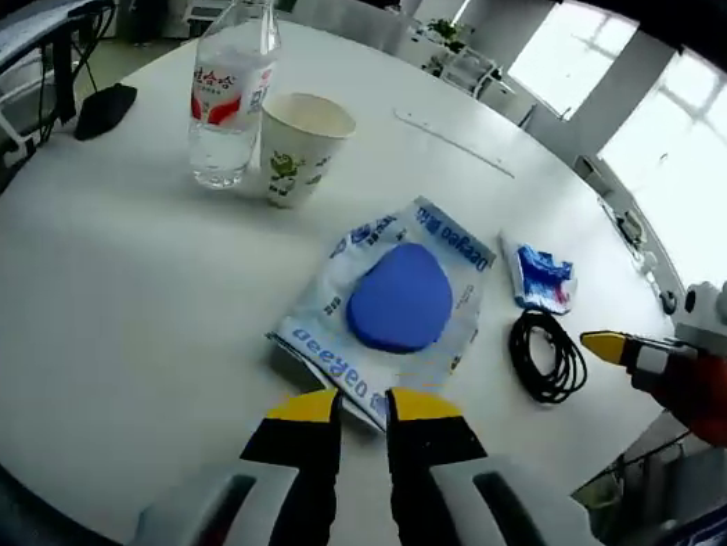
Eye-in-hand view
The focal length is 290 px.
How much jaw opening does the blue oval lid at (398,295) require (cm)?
The blue oval lid at (398,295): about 7.4 cm.

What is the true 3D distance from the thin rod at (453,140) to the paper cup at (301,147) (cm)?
Somewhere around 41.4 cm.

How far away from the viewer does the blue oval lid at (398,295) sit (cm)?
I'd say 22.0 cm.

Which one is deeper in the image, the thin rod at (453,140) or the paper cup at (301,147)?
The thin rod is more distant.

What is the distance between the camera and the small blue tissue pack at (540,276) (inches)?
Its depth is about 12.9 in.

